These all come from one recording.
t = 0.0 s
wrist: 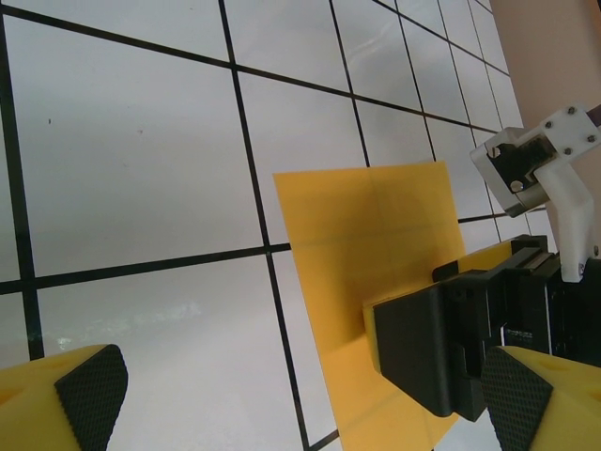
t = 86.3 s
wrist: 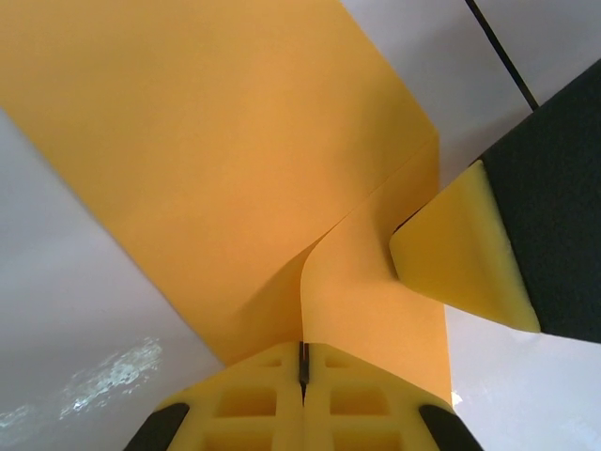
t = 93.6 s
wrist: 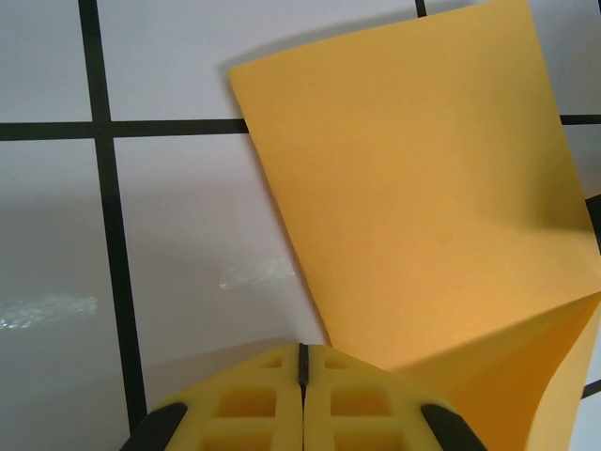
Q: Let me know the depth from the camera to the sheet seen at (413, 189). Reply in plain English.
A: The sheet seen at (413, 189) sits about 113 millimetres away.
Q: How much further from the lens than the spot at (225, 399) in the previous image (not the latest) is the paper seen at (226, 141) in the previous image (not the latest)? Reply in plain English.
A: Depth difference is 36 millimetres.
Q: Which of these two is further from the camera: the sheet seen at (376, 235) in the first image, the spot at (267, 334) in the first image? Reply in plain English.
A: The sheet seen at (376, 235) in the first image lies farther out.
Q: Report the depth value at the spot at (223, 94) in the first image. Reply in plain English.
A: The camera is 190 millimetres from the spot at (223, 94) in the first image.
